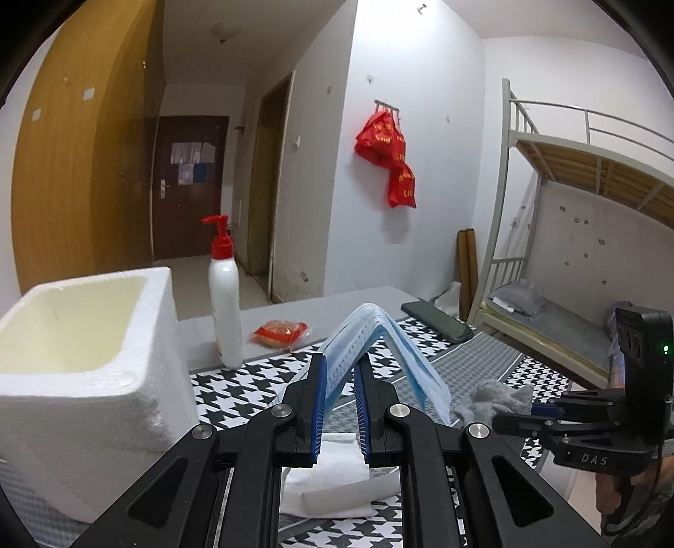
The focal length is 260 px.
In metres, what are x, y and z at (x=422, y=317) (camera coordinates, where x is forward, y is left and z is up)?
(0.513, -0.173, -0.050)

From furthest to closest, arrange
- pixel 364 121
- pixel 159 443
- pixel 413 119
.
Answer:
pixel 413 119 > pixel 364 121 > pixel 159 443

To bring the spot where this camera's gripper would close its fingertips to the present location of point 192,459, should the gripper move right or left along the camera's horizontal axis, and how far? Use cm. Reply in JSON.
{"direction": "left", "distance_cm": 4.1}

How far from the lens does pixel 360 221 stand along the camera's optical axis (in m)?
1.481

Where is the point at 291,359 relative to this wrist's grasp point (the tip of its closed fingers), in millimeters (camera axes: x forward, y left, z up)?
(231, 68, -60)

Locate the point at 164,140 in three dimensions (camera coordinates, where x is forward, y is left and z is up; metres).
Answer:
(2.421, 2.335, 2.048)

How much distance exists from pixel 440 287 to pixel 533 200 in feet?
3.957

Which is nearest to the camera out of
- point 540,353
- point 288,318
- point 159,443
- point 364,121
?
point 159,443

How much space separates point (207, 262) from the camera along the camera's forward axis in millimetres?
3108

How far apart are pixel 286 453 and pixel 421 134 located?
1.910 meters

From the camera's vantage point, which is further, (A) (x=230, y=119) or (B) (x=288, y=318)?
(A) (x=230, y=119)

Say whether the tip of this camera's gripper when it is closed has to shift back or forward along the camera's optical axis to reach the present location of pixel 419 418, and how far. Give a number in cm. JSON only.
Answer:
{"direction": "back", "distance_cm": 5.7}

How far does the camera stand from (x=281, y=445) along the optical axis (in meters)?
0.068

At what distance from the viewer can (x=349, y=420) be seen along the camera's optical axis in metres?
0.268

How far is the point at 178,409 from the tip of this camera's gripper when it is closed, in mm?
112

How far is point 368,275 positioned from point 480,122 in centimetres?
190.7

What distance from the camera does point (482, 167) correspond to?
6.589 ft

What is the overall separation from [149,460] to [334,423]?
0.213m

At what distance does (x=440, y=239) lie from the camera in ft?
6.525

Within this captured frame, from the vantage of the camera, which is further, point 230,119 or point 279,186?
point 230,119

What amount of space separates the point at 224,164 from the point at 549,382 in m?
3.918

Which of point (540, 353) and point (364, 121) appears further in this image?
point (364, 121)

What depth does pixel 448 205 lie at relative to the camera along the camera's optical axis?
1905 mm

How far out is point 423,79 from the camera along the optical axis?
1.293m

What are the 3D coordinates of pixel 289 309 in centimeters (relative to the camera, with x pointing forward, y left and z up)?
(50.6, 9.7, -3.2)

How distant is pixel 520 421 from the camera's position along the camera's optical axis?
143mm

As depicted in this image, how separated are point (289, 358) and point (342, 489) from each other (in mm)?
210
